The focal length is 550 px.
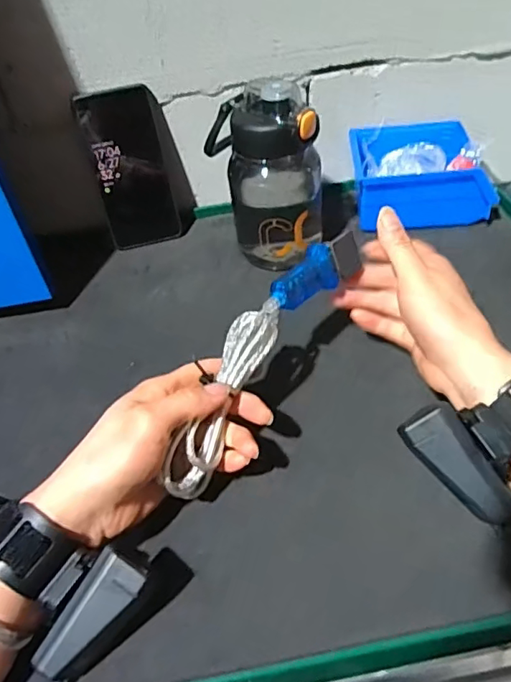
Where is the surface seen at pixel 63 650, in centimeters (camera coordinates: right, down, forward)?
(-10.1, 16.2, 29.3)

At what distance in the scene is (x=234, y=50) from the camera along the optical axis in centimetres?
51.5

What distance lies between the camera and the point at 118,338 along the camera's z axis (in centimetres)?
50.3

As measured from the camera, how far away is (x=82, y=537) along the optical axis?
0.312m

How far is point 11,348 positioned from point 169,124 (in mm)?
273

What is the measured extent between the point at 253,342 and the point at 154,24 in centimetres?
32.7

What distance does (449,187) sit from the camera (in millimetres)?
532

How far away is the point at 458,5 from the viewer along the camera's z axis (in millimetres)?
526

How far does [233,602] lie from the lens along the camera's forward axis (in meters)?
0.333

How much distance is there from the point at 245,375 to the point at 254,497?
0.283 feet

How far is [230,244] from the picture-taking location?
23.16 inches

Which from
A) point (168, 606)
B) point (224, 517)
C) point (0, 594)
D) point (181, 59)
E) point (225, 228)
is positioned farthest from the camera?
point (225, 228)

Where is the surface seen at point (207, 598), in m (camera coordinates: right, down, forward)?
(-0.029, 0.155, 0.336)

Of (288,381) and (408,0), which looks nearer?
(288,381)

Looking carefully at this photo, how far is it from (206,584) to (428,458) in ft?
0.510

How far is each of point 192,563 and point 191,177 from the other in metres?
0.414

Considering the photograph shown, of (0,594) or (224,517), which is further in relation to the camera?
(224,517)

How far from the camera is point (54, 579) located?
303 mm

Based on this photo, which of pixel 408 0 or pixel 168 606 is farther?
pixel 408 0

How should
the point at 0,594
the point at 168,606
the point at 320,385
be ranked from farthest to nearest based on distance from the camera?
the point at 320,385, the point at 168,606, the point at 0,594

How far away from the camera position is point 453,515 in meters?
0.360

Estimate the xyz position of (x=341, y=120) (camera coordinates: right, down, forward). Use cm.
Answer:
(9.4, -23.9, 58.0)

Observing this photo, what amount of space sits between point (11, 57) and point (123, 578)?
1.551 ft
